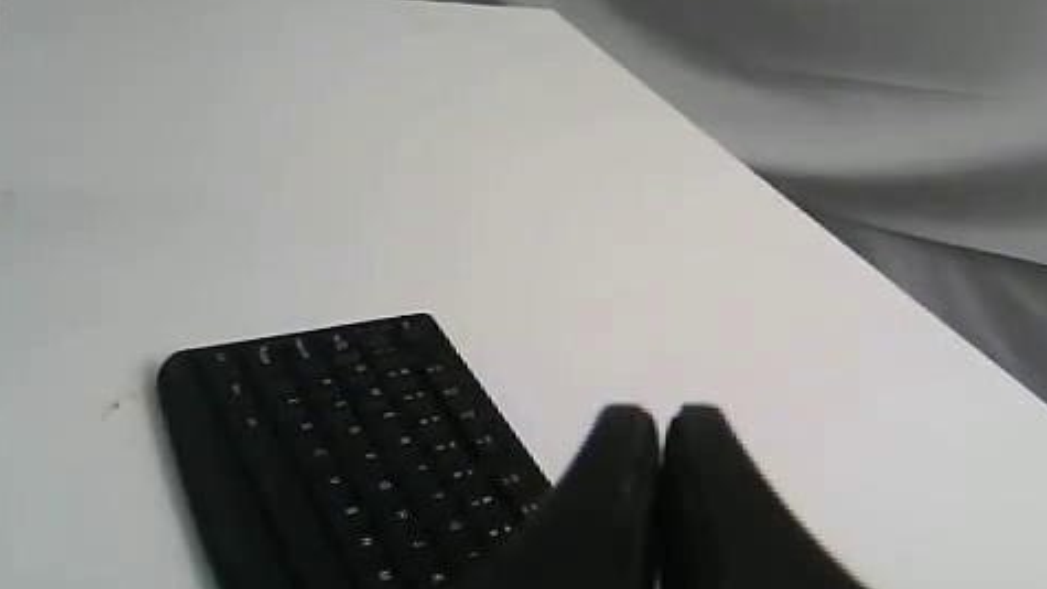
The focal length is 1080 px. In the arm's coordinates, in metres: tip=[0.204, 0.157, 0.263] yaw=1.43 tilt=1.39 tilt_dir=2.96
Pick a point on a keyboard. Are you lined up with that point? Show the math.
Keyboard: pixel (351, 468)
Where the gripper would land if lowered vertically: below the image
Offset right in the image ≈ -0.063 m
Offset up in the image ≈ 0.279 m
Image right, in the arm's axes = (cos(yaw), sin(yaw)) = (cos(1.43), sin(1.43)) = (0.140, 0.990)
Image up, in the arm's axes = (-sin(yaw), cos(yaw)) = (-0.990, 0.140)
Move = offset right · image right + offset up · image up = -0.063 · (0.140, 0.990) + 0.279 · (-0.990, 0.140) = (-0.285, -0.023) m
Target = tip + move = (0.204, 0.157) + (-0.285, -0.023) = (-0.081, 0.134) m
Distance to move = √((-0.285)² + (-0.023)²) = 0.286 m
Lined up (within 0.02 m)? 0.286 ≥ 0.02, so no
